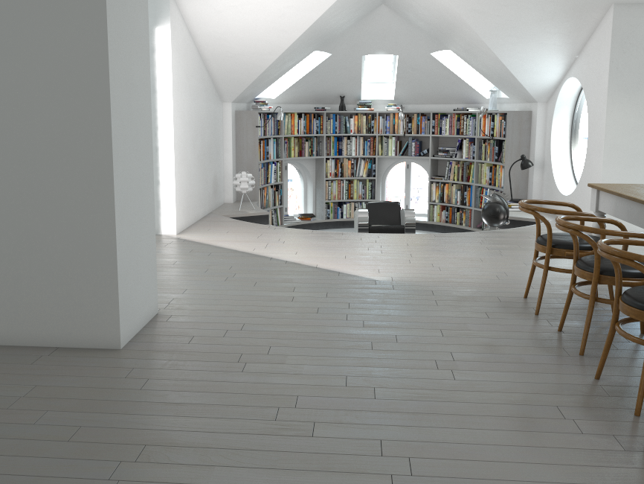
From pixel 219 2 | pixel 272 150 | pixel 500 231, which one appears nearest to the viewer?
pixel 219 2

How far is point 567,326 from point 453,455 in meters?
1.92

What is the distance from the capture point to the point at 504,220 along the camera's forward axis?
8186 mm

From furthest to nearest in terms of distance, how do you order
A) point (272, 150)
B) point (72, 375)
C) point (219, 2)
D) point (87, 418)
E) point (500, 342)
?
point (272, 150) > point (219, 2) > point (500, 342) > point (72, 375) > point (87, 418)

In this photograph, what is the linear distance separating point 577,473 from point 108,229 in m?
2.56

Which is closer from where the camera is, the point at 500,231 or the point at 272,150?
the point at 500,231

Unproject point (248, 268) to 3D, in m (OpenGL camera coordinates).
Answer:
(-0.63, -0.23, -5.69)

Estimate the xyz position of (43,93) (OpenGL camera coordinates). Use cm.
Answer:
(-150, 80, -348)

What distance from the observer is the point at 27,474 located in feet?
8.03

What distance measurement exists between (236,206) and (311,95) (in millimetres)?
2855

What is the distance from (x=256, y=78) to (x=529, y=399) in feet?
21.5

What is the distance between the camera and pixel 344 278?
17.6ft

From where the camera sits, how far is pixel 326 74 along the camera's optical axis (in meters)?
10.7

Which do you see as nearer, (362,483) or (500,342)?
(362,483)

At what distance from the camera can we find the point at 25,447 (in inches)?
104

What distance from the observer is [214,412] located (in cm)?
298

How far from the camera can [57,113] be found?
11.5 ft

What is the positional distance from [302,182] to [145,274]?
56.2ft

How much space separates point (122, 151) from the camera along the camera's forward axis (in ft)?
12.0

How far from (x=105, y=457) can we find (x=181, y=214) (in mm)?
4997

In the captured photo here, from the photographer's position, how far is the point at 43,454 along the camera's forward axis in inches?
102

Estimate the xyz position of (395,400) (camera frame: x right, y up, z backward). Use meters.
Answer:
(0.34, -0.74, -3.13)

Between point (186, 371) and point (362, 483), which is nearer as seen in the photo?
point (362, 483)
